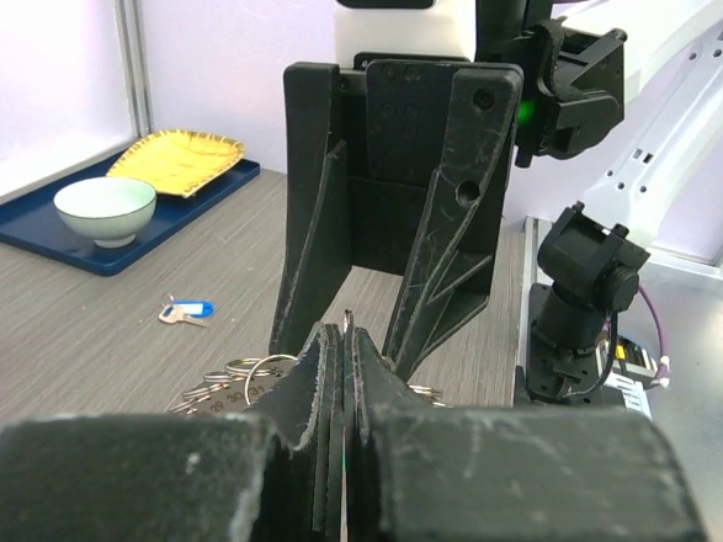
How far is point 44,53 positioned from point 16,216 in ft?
0.869

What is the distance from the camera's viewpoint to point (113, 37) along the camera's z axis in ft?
2.654

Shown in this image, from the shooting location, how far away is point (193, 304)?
19.98 inches

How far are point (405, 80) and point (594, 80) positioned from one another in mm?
157

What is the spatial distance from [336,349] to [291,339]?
0.072 m

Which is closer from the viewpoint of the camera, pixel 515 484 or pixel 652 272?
pixel 515 484

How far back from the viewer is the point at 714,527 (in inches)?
14.51

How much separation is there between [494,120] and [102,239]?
0.518 m

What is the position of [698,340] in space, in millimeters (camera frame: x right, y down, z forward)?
(398, 82, 570)

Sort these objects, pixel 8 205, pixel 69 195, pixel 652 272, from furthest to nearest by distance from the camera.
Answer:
pixel 652 272 > pixel 8 205 > pixel 69 195

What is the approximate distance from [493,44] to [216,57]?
0.692 meters

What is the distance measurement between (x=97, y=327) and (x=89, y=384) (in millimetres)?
77

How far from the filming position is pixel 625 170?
428 mm

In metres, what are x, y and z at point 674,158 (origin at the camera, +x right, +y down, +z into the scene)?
(0.262, -0.094, 0.406)

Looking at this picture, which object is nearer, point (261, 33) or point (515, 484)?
point (515, 484)

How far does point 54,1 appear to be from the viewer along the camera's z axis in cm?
69.3

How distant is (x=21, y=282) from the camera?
0.506 meters

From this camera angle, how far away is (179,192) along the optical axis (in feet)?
2.172

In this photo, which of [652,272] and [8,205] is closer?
[8,205]

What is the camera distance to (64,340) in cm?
44.5

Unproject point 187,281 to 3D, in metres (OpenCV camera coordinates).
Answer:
(-0.197, 0.012, 0.544)

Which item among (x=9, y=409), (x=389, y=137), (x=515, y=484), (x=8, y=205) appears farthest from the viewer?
(x=8, y=205)

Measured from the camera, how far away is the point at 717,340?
0.574 m
